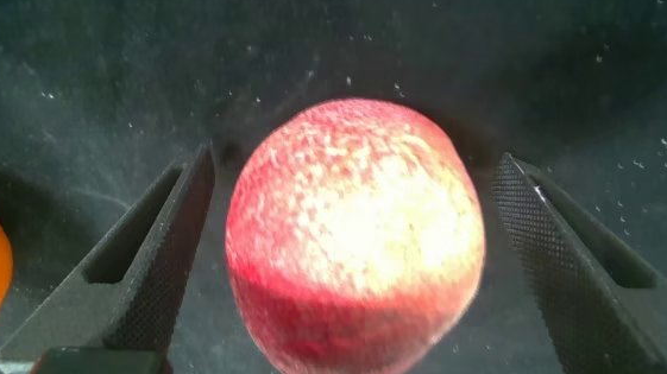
Euclidean the point at (219, 101)–the red peach seen at (354, 241) = 7.3 centimetres
Euclidean the point at (49, 245)–the point at (362, 27) = 15.1 centimetres
Euclidean the point at (497, 109)–the point at (480, 10) = 3.1 centimetres
Euclidean the point at (214, 134)–the point at (406, 342) = 8.8 centimetres
the point at (406, 342) vs the point at (214, 134) farther = the point at (214, 134)
depth of the point at (362, 27) = 10.8 centimetres
farther one between the point at (219, 101) and the red peach seen at (354, 241) = the point at (219, 101)
